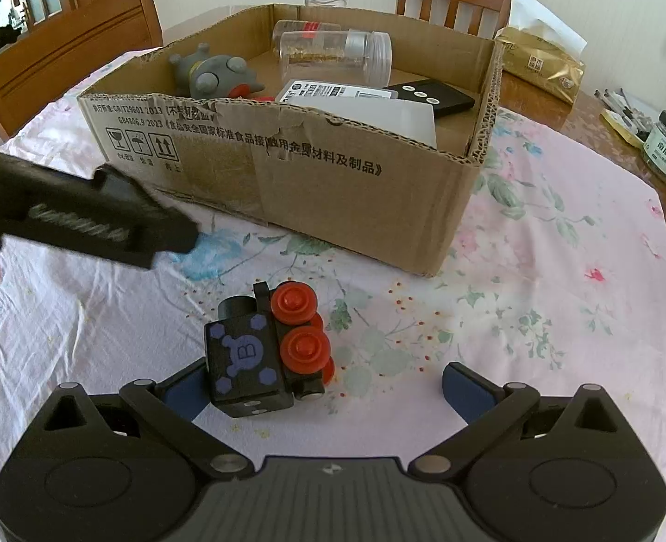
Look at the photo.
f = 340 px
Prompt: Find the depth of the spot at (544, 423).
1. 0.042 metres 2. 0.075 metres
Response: 2. 0.075 metres

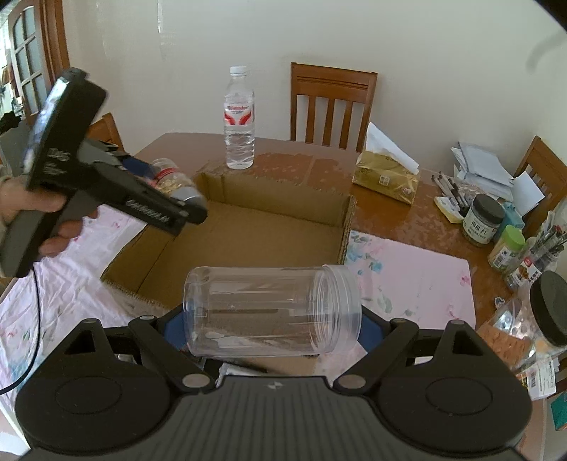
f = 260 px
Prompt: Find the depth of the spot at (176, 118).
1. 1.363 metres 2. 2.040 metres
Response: 1. 1.363 metres

